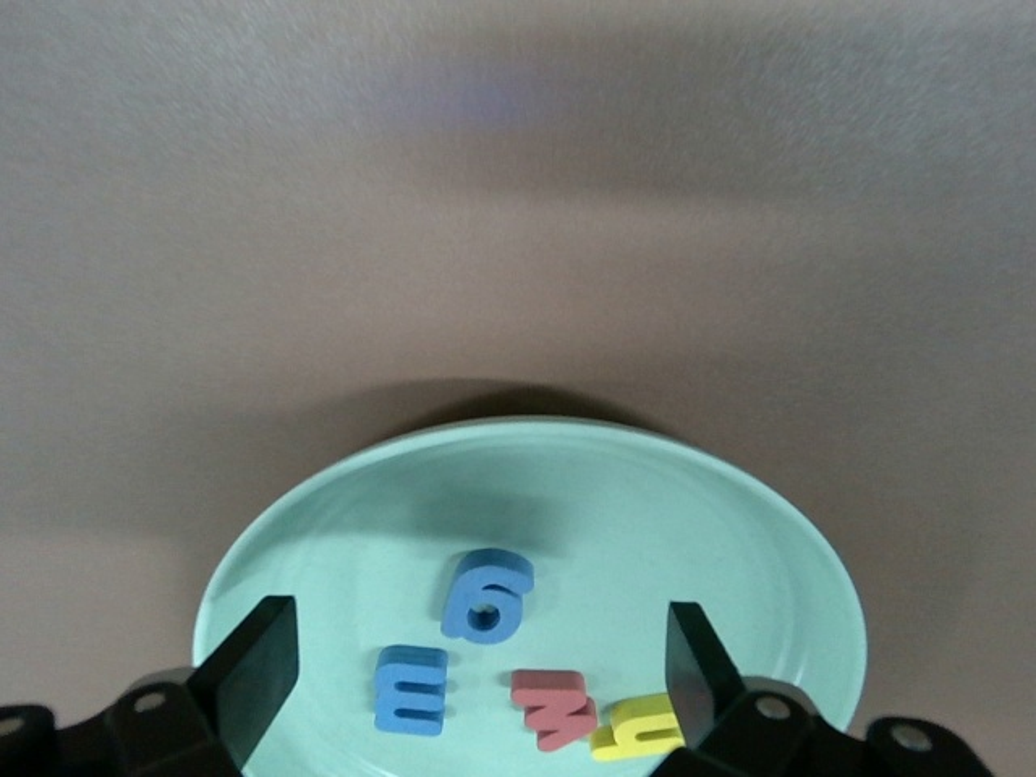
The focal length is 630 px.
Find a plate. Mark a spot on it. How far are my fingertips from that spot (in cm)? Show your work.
Where the fingertips would meet: at (483, 632), depth ≈ 16.4 cm
Plate: at (632, 522), depth ≈ 18.8 cm
Forward = object depth - fingertip depth = 18.8 - 16.4 = 2.4 cm
Right of the fingertips ≈ 4.3 cm
Down from the fingertips ≈ -2.4 cm
Straight-line distance = √(forward² + right² + down²) = √(2.4² + 4.3² + (-2.4)²) = 5.5 cm
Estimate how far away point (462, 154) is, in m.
0.146
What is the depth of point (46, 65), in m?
0.137
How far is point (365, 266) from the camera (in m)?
0.157
